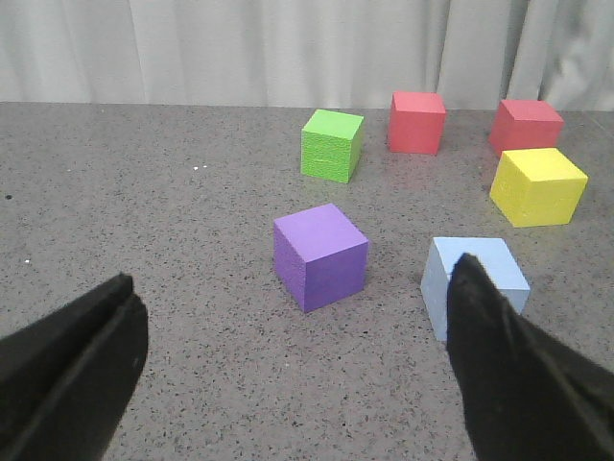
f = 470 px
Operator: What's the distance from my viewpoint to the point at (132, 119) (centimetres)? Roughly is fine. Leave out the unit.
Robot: 68
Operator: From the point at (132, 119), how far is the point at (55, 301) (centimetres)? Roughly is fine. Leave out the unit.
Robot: 35
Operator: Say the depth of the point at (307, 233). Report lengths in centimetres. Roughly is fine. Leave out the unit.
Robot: 39
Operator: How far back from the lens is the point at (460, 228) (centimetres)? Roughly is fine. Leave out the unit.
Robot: 50
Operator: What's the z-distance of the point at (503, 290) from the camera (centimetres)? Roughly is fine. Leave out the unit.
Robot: 35
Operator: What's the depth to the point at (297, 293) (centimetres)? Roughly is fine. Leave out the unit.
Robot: 40
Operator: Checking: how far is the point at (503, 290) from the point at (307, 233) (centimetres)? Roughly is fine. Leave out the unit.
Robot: 16
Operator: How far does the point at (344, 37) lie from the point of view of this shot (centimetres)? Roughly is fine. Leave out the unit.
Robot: 67
